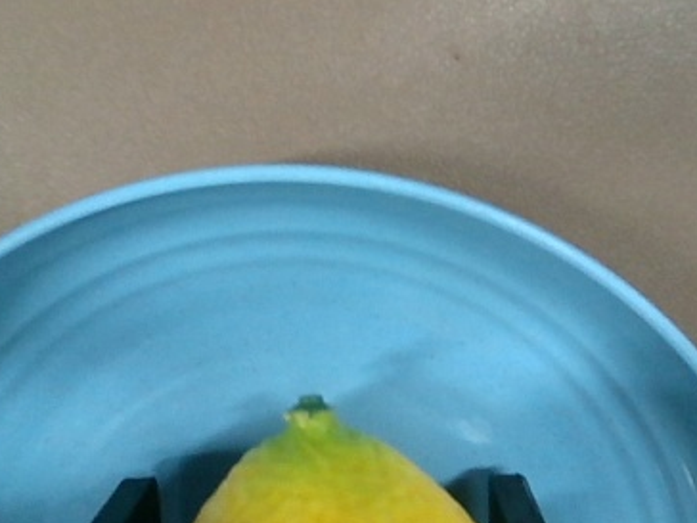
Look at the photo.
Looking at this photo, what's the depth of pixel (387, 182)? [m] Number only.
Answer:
0.133
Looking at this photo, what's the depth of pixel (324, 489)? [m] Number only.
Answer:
0.125
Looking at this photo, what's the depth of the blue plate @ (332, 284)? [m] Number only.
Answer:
0.148
